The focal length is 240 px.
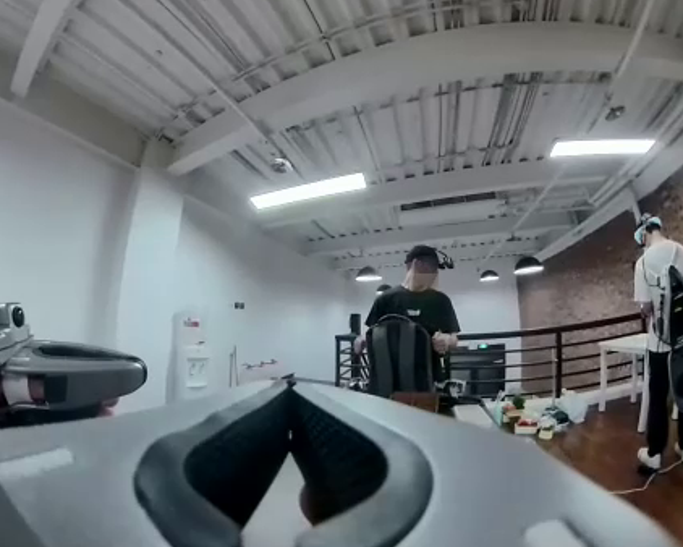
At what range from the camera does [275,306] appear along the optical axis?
4087 millimetres

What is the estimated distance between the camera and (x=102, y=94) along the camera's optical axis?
115.2 centimetres

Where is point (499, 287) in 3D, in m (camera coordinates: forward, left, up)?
(5.006, -3.419, -0.315)

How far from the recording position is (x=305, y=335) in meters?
4.969

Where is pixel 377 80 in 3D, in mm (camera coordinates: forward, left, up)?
(1297, -276, 1200)

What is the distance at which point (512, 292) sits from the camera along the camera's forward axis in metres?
4.896

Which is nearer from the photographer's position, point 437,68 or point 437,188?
point 437,68

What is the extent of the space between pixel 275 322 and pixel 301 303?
0.957 m

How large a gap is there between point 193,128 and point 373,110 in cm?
171.9

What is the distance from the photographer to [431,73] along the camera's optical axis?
1.242m

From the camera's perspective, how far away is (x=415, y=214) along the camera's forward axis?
3.452 m

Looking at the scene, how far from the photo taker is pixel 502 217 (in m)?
4.186

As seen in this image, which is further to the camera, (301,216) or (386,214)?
(386,214)

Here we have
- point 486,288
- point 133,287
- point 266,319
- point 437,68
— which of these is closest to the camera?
point 437,68

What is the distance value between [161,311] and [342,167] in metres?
2.551

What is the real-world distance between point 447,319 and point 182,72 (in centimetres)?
252.7

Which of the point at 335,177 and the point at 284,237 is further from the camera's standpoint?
the point at 284,237

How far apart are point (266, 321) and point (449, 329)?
10.139 ft

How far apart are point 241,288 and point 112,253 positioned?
6.099ft

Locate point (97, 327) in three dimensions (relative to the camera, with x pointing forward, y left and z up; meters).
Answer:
(1.422, 2.034, -0.505)

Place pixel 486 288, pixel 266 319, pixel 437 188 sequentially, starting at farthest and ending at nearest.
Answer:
pixel 486 288
pixel 266 319
pixel 437 188

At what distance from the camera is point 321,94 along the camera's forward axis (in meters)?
1.393

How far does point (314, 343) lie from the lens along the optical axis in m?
5.311
